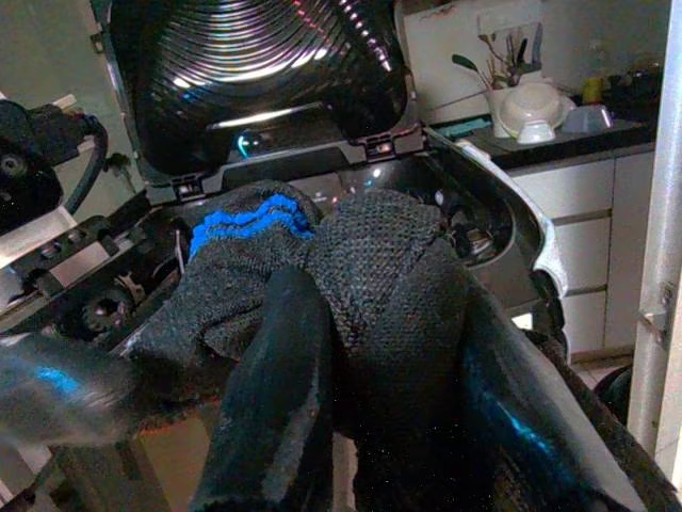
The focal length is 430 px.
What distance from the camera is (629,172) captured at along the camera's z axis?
77.1 centimetres

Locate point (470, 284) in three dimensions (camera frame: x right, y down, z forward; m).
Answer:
(0.024, 0.006, 0.080)

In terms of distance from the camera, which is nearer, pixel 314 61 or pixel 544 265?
pixel 544 265

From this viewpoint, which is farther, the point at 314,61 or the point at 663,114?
the point at 314,61

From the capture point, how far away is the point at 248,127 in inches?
26.86

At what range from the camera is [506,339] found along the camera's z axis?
0.219ft

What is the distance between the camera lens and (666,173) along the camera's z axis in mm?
284

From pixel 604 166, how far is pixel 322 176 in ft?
1.668

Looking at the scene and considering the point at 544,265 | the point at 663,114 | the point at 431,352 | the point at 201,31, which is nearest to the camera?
the point at 431,352

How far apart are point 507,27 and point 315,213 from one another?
150.2 cm

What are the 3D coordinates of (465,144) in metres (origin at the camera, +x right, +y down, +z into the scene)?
(0.177, -0.149, 0.612)

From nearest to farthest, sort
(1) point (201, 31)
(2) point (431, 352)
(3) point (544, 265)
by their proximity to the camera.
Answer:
(2) point (431, 352) < (3) point (544, 265) < (1) point (201, 31)

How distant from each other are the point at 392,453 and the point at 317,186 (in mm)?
668

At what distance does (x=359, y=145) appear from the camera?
68.2cm

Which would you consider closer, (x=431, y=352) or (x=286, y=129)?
(x=431, y=352)

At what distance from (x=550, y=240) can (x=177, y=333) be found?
375 millimetres

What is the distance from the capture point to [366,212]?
78 mm

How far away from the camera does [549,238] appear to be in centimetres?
39.7

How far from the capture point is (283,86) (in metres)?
0.647

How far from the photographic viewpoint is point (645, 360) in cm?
32.8

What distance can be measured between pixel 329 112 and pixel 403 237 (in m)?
0.634

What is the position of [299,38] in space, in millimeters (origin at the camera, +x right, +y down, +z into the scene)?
(-58, -302, 620)

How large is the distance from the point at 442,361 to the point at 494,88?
4.939ft
